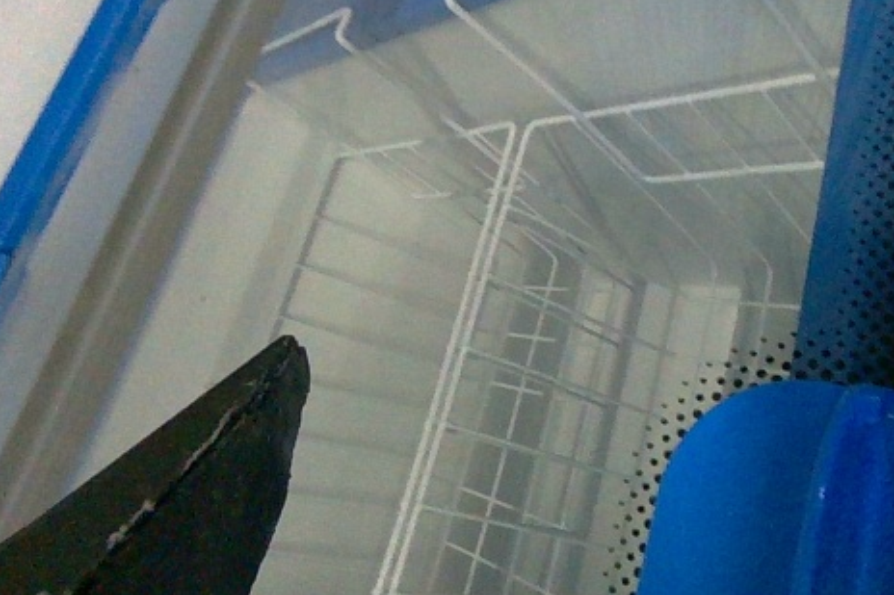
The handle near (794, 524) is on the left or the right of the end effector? right
